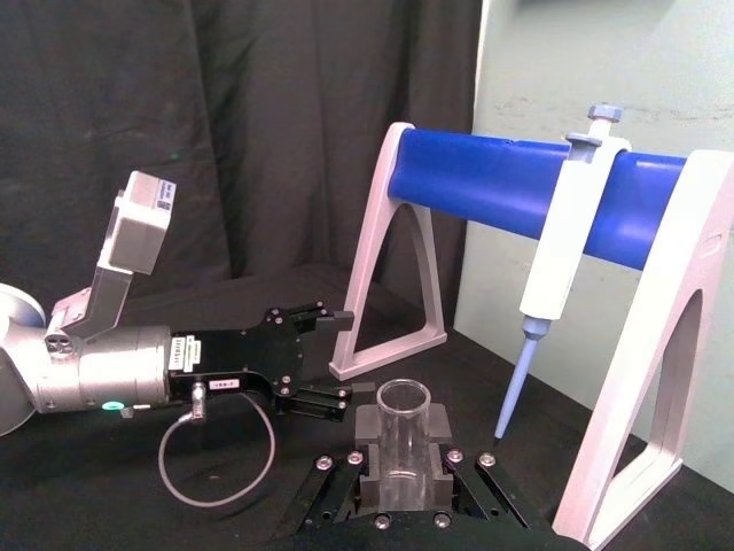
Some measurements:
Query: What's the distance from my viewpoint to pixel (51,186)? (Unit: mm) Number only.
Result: 611
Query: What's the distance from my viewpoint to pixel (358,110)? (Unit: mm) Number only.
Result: 798
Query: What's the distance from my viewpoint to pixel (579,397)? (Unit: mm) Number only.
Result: 846
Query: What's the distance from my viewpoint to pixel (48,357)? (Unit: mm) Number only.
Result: 292
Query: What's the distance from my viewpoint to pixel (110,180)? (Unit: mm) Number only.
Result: 643
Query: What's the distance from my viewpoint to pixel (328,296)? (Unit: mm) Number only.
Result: 737
